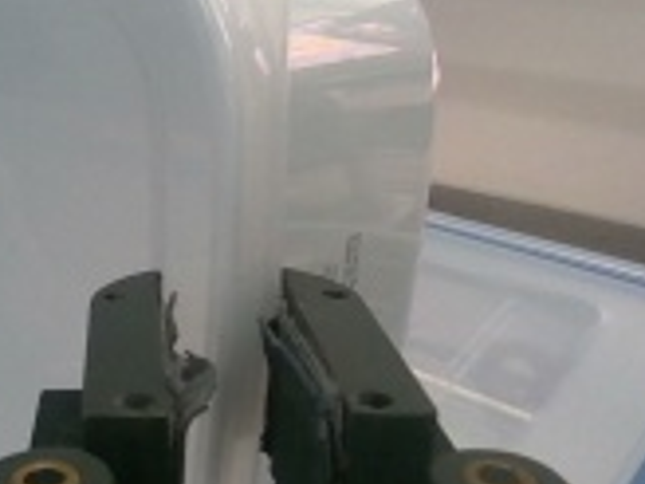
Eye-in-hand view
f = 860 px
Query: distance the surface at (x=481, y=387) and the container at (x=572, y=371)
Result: approx. 21 mm
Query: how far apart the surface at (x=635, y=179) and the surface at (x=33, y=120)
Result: approx. 1689 mm
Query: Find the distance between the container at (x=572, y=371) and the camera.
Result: approx. 219 mm
